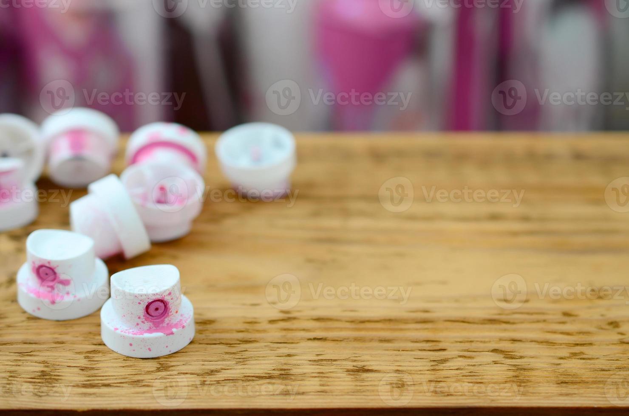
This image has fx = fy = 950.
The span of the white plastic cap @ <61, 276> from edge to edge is 2.4 cm.
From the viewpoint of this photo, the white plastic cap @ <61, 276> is 23.1 cm away.
